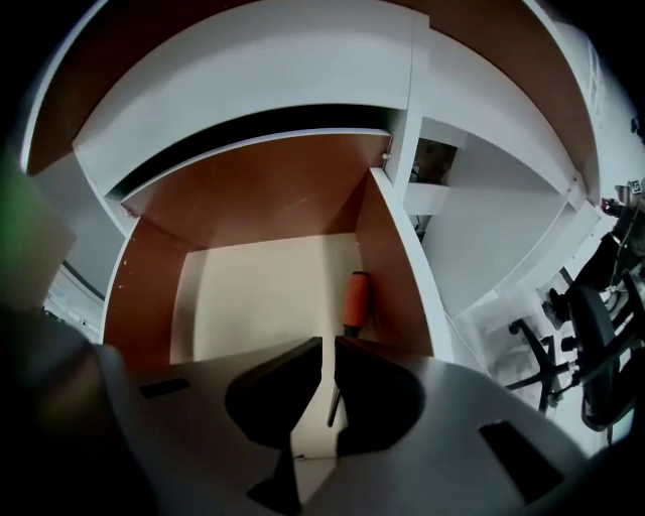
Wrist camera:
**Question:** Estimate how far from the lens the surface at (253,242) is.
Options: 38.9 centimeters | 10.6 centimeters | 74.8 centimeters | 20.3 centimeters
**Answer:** 20.3 centimeters

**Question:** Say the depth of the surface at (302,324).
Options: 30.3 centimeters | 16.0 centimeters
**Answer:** 16.0 centimeters

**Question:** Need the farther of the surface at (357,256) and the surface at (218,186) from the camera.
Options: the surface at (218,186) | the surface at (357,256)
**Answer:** the surface at (357,256)

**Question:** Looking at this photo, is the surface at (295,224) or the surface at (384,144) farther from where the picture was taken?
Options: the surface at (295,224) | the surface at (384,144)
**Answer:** the surface at (295,224)

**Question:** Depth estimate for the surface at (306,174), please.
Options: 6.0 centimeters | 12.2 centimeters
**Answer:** 12.2 centimeters

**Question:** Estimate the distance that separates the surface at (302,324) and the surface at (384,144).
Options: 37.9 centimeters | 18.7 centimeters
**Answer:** 18.7 centimeters

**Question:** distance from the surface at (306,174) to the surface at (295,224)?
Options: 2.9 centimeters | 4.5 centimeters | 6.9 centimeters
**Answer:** 6.9 centimeters

